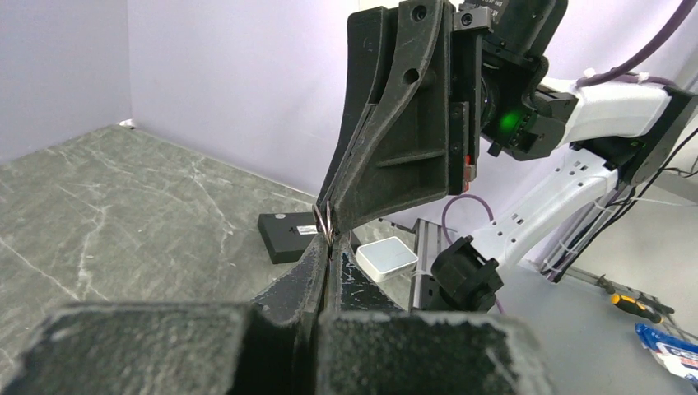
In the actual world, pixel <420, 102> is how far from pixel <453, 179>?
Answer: Approximately 45 millimetres.
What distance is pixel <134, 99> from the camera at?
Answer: Approximately 806 millimetres.
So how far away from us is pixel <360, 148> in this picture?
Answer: Approximately 155 millimetres.
